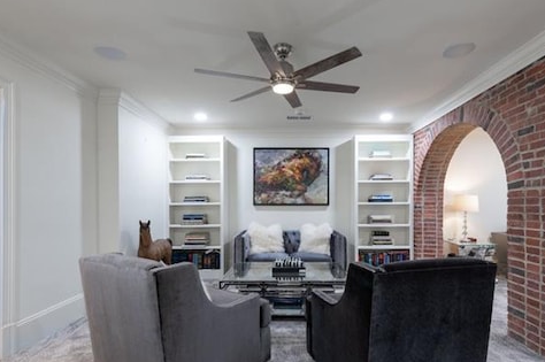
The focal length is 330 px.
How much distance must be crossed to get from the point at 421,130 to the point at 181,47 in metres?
3.66

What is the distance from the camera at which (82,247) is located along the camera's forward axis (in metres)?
3.53

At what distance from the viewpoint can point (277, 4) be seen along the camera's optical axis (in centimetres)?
213

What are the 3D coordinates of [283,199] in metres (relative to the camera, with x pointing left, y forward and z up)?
(-0.19, 5.41, -0.32)

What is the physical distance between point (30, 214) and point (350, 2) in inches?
119

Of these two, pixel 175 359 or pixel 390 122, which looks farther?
pixel 390 122

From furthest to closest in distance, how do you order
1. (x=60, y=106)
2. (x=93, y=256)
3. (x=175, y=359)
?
1. (x=60, y=106)
2. (x=93, y=256)
3. (x=175, y=359)

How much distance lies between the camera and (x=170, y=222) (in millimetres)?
5381

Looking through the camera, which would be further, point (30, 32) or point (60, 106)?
point (60, 106)

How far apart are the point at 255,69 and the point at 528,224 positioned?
8.82 ft

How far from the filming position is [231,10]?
2211mm

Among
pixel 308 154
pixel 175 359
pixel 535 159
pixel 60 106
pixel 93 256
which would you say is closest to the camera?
pixel 175 359

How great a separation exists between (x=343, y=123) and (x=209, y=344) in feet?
13.7

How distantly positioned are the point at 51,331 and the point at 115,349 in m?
1.65

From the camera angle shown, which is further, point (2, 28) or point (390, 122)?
point (390, 122)

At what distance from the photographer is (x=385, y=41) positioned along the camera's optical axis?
259 centimetres

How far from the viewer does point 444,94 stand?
3795 mm

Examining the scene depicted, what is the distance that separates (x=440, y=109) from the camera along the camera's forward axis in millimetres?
4164

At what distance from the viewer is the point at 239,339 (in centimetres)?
204

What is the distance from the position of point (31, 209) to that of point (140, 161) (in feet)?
5.38

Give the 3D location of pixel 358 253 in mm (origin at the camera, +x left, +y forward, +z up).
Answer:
(-1335, 4930, -1132)

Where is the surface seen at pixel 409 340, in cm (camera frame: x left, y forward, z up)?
(-71, 159, -82)

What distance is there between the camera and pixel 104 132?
12.6 ft
